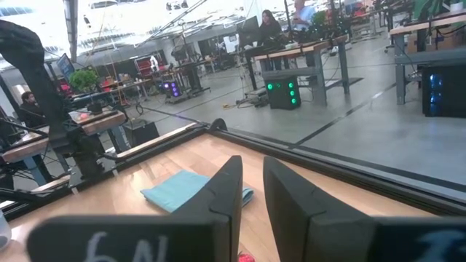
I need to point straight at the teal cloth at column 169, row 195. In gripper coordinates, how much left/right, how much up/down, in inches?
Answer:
5.4in left, then 9.2in down
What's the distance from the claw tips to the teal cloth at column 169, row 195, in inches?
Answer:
15.8in
